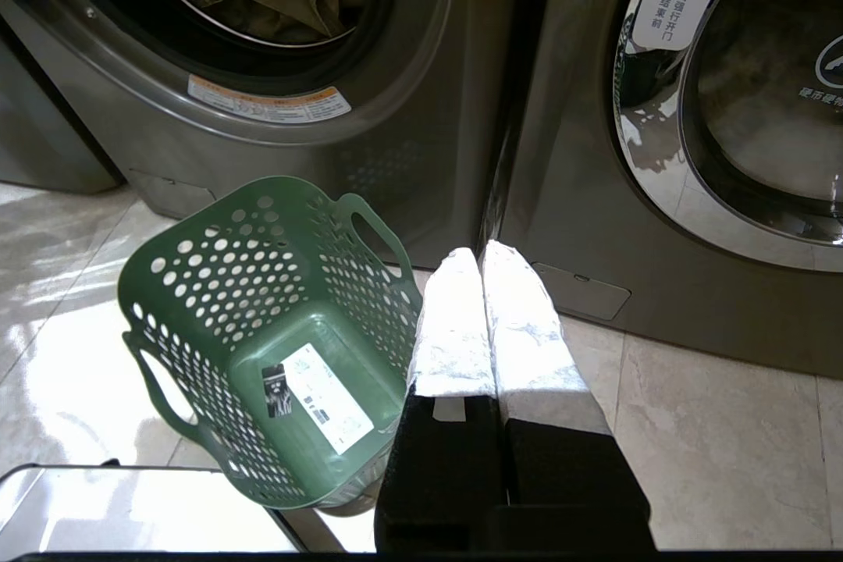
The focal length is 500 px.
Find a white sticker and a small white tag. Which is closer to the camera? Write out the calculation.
White sticker: pixel (309, 108), depth: about 71.0 cm
Small white tag: pixel (674, 32), depth: about 44.3 cm
Compare the depths: 44.3 < 71.0
Closer to the camera: small white tag
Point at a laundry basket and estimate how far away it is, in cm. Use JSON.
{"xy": [271, 313], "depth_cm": 87.2}
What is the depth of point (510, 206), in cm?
74.8
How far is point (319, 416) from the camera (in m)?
0.83
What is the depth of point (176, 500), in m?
0.54
